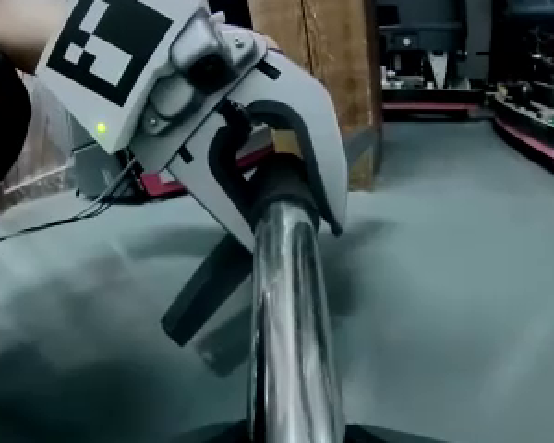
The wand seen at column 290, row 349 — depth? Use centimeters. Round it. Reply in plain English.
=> 9 centimeters, roughly.
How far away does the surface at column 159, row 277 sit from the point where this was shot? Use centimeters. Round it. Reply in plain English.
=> 34 centimeters, roughly.
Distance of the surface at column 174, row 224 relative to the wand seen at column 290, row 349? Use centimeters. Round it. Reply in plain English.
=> About 42 centimeters, straight-line.
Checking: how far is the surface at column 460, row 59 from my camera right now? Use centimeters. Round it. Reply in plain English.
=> Somewhere near 77 centimeters.
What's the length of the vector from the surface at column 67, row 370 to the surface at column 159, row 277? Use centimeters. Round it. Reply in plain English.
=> It comes to 15 centimeters.
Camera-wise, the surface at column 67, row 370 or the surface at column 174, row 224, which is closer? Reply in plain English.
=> The nearer one is the surface at column 67, row 370.
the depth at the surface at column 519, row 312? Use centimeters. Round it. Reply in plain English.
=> The surface at column 519, row 312 sits about 19 centimeters away.
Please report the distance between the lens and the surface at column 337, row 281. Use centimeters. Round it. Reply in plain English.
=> I'd estimate 27 centimeters.
